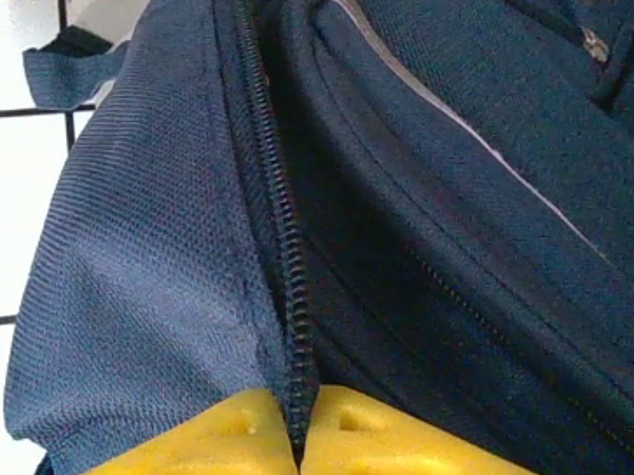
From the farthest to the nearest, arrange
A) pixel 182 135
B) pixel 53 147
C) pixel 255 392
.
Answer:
pixel 53 147, pixel 182 135, pixel 255 392

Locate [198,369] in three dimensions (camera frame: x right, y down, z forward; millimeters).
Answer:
(-19, 20, 109)

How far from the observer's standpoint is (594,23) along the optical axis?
324 mm

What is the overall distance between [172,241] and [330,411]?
3.8 centimetres

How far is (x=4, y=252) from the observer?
0.31m

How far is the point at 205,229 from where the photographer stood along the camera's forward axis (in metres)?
0.10

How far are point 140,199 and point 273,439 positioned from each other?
51 millimetres

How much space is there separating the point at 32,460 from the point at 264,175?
24.4cm

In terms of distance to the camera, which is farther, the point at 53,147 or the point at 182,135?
the point at 53,147

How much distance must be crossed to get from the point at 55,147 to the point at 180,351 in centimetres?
24.8

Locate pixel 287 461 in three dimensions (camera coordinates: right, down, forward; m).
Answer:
(-0.003, 0.023, 0.072)

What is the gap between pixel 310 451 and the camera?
0.07m

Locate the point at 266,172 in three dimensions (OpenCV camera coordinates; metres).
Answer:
(-0.008, -0.010, 0.105)

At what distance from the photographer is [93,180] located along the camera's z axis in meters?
0.12

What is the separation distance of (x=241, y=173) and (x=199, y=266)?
0.62 inches

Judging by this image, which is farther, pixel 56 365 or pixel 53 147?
pixel 53 147

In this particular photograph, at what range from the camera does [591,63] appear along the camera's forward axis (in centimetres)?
31.6

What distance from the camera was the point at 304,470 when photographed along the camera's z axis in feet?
0.23

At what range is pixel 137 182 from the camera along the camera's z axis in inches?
4.49

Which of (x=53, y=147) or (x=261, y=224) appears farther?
(x=53, y=147)

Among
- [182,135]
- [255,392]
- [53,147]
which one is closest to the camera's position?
[255,392]

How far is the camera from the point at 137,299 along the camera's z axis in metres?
0.11
